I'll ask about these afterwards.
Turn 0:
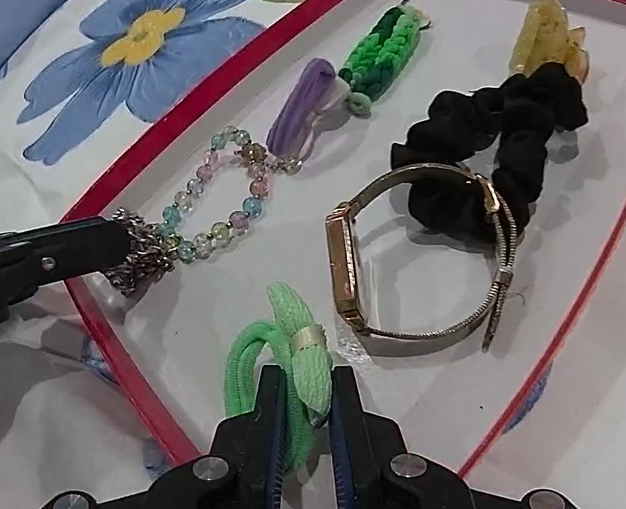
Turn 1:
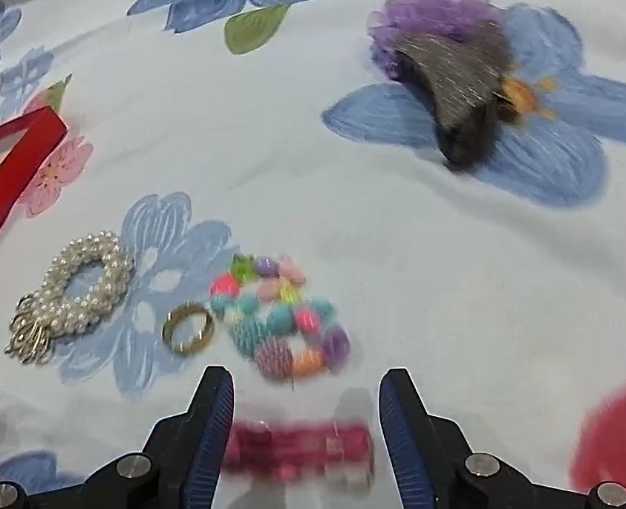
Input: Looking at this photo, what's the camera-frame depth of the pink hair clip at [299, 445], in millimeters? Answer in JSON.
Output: {"estimate_mm": 137}
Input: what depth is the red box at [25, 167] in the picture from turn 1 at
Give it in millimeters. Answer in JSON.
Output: {"estimate_mm": 310}
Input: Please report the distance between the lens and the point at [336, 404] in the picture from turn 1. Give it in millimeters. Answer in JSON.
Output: {"estimate_mm": 148}
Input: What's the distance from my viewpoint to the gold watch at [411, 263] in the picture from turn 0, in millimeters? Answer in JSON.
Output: {"estimate_mm": 158}
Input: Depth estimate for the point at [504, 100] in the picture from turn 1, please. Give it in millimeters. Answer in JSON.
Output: {"estimate_mm": 202}
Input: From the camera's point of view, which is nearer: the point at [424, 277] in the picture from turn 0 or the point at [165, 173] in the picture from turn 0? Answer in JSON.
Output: {"estimate": "point at [424, 277] in the picture from turn 0"}
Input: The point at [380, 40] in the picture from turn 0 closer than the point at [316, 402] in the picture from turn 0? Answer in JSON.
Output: {"estimate": false}
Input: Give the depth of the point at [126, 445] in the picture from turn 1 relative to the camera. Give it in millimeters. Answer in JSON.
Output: {"estimate_mm": 159}
